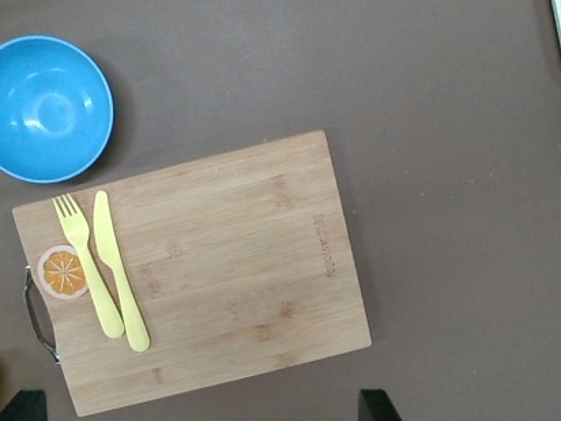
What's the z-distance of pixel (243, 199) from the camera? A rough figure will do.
Close to 54 centimeters.
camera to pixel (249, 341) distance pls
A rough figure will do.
56 centimeters from the camera.
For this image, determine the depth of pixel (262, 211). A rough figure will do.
Estimated at 54 centimeters.
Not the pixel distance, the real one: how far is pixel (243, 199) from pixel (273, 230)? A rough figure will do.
roughly 4 centimeters
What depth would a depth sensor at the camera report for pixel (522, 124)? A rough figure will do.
Maybe 57 centimeters.
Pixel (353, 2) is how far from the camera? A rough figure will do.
About 54 centimeters from the camera.
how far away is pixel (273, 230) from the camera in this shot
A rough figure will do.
Pixel (273, 230) sits about 55 centimeters away.
